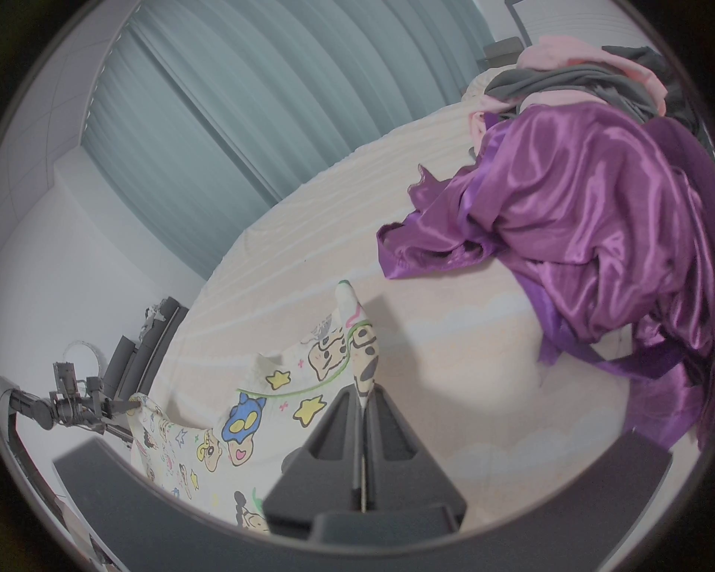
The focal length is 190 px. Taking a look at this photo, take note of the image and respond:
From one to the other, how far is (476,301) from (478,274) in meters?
0.022

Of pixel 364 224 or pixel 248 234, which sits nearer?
pixel 364 224

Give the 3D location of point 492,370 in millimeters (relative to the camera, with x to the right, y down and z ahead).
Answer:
(69, 43, 81)

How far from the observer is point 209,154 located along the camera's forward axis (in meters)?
1.006

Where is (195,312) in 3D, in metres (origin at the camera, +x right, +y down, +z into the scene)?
(-0.618, 0.103, 0.600)

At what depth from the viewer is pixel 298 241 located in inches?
14.23

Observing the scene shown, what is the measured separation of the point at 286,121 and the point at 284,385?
1.366 m

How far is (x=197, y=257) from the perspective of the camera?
5.777 feet

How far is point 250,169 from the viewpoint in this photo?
112.0 centimetres

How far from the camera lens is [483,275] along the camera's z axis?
115 mm

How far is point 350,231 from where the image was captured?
26.0cm

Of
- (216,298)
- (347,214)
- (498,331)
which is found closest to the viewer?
(498,331)

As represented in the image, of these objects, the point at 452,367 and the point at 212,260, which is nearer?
the point at 452,367

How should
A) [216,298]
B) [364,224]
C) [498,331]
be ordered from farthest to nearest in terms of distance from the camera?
[216,298] → [364,224] → [498,331]

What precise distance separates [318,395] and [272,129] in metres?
1.420

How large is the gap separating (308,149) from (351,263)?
1.209m

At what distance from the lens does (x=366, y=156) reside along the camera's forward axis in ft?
1.845

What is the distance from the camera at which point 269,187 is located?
48.16 inches

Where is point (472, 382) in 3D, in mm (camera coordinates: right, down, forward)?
(59, 49, 83)

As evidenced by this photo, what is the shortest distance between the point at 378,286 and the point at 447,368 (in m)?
0.088

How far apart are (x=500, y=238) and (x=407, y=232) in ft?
0.218

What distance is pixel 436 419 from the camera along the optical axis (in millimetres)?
82

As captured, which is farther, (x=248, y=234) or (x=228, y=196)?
(x=228, y=196)
